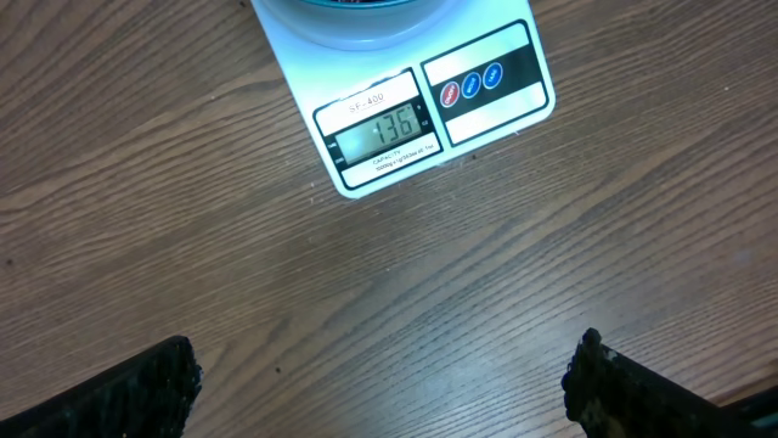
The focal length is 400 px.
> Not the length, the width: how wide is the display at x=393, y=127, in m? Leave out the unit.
0.021
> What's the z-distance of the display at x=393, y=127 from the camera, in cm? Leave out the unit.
25.2
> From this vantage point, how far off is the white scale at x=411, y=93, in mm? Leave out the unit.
247
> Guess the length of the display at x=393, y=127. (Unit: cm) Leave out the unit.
5.3
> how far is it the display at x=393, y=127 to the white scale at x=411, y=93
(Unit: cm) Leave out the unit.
2.4
